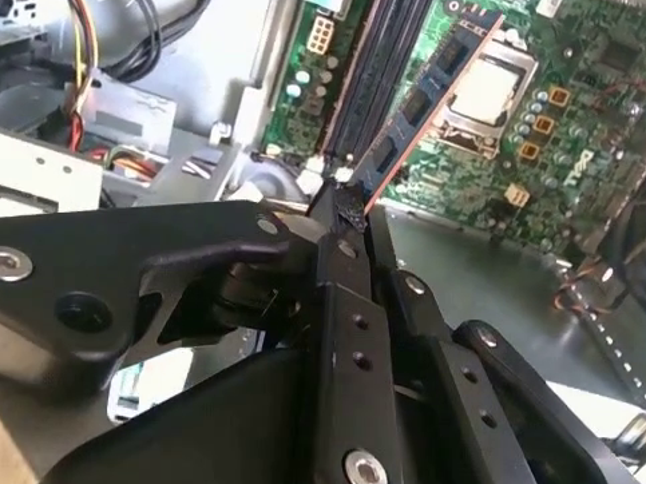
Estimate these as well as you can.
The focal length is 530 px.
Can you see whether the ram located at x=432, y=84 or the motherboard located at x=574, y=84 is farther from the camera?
The motherboard

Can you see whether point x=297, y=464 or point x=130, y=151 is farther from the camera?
Point x=130, y=151

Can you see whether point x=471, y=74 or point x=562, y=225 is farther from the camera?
Point x=562, y=225

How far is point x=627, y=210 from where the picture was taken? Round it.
~31 centimetres

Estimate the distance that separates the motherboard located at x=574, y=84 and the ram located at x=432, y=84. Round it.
~22 centimetres

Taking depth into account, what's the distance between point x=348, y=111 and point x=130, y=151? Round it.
~13 centimetres

